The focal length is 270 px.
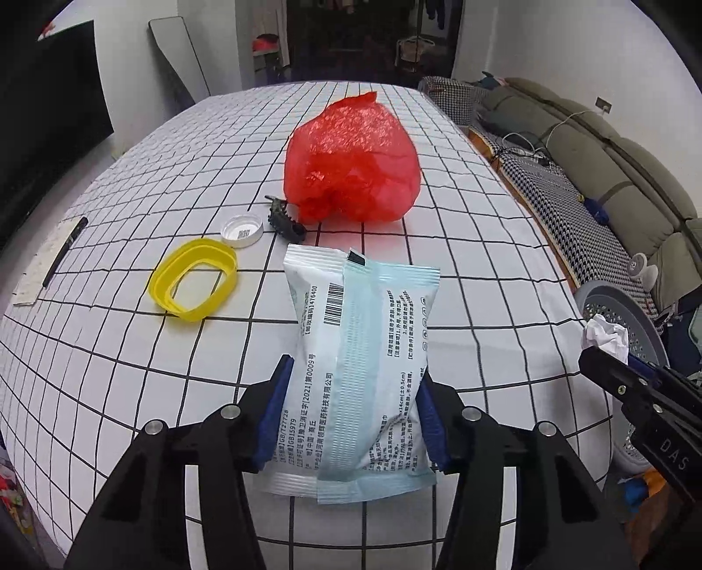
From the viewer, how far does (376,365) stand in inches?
3.71

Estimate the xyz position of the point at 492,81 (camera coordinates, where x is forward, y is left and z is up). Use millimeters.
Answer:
(2006, -1582, 2389)

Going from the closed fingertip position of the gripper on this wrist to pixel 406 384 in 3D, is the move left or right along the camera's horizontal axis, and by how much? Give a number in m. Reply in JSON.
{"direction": "right", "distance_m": 0.020}

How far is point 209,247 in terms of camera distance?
0.206 metres

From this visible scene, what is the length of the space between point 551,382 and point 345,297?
0.170 metres

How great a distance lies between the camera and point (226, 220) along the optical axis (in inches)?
9.69

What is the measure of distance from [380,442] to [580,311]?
0.227 metres

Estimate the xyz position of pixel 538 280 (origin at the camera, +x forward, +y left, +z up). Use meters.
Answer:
(0.209, -0.175, 0.012)

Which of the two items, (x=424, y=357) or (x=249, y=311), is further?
(x=249, y=311)

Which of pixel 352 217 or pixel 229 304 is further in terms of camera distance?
pixel 352 217

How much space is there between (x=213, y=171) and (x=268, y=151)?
0.280 feet

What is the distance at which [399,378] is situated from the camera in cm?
9.4

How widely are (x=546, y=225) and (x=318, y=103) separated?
919mm

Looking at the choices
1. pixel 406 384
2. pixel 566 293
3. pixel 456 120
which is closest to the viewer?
pixel 406 384

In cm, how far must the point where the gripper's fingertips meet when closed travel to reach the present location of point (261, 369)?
6.4

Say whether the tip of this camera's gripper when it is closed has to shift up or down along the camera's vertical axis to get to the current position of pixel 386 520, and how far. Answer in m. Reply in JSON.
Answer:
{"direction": "down", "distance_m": 0.088}

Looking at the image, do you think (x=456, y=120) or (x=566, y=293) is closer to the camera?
(x=566, y=293)

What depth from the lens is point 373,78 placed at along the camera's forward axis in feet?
8.871

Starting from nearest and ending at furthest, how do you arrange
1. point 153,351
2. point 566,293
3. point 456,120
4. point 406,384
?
point 406,384
point 153,351
point 566,293
point 456,120

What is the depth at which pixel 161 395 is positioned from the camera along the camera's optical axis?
0.140 m

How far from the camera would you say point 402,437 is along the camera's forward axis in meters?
0.091

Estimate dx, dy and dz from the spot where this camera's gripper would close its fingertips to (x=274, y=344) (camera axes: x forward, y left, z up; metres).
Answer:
(0.039, 0.050, 0.001)

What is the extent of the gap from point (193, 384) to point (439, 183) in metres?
0.325

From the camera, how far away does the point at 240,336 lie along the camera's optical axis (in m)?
0.171

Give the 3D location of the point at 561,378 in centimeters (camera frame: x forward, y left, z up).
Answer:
(15.1, -16.0, -6.5)

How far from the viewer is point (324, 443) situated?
84 mm

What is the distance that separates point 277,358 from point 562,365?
0.700ft
